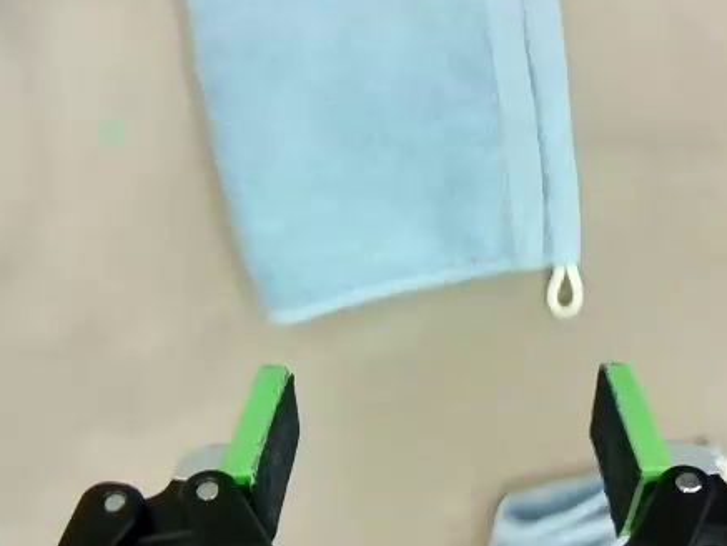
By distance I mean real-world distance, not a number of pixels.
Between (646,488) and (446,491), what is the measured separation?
0.969ft

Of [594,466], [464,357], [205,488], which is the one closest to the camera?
[205,488]

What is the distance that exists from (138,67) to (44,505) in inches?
12.06

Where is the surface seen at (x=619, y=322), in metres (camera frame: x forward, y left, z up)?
(0.344, -0.155, -0.031)

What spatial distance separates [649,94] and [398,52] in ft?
0.474

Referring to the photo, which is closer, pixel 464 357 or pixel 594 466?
pixel 464 357

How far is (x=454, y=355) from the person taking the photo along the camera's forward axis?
34.4 cm

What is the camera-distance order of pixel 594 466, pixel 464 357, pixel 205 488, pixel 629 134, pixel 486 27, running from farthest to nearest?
pixel 594 466 > pixel 464 357 > pixel 629 134 > pixel 486 27 > pixel 205 488

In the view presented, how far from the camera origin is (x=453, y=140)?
0.301 meters

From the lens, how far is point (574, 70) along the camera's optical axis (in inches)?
11.65

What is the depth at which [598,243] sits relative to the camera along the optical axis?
328 millimetres

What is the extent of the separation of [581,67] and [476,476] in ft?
0.852

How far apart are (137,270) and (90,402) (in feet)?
0.315

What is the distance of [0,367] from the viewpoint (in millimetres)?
336

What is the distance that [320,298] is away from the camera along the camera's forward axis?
0.323 meters

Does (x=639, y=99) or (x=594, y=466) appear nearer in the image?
(x=639, y=99)

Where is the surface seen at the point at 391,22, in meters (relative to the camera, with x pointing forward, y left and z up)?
(0.281, -0.012, 0.124)

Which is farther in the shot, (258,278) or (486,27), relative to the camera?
(258,278)

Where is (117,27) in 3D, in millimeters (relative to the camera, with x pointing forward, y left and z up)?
(278, 131, 124)

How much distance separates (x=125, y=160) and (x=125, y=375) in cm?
12.7

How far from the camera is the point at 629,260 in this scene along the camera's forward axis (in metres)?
0.332

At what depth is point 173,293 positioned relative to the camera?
1.066 ft

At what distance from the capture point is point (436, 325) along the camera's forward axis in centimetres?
33.8
